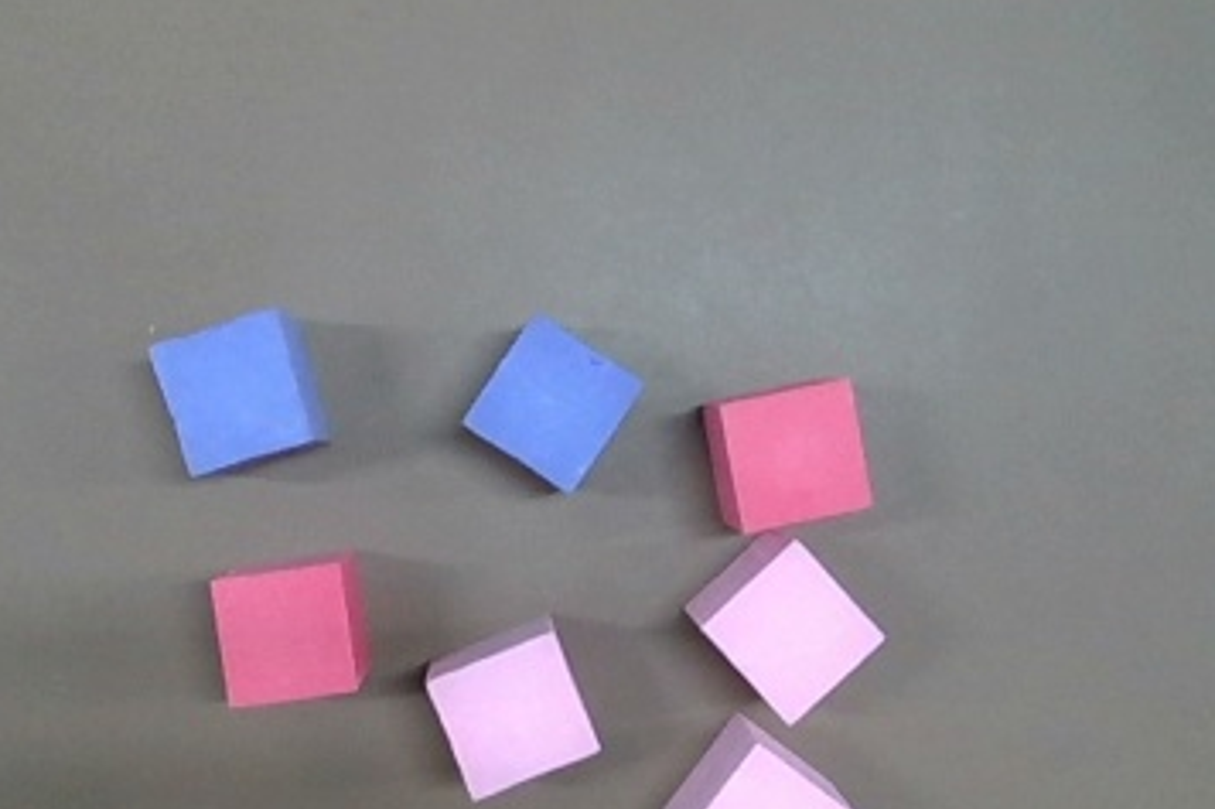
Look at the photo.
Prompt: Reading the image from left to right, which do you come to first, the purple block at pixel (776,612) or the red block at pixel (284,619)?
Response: the red block

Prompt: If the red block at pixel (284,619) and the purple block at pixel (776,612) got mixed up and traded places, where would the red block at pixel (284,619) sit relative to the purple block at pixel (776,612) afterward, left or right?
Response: right

